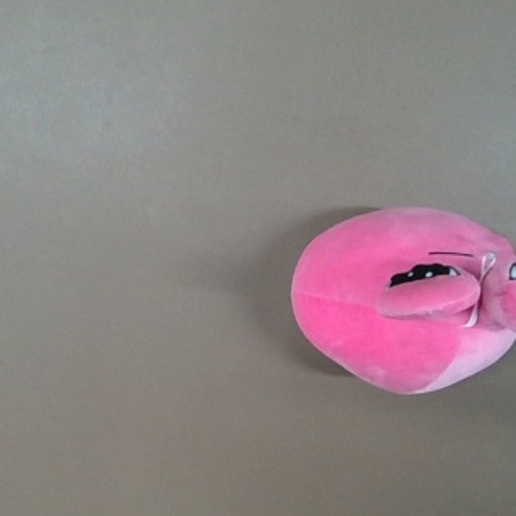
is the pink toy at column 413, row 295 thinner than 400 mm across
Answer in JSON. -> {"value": true}
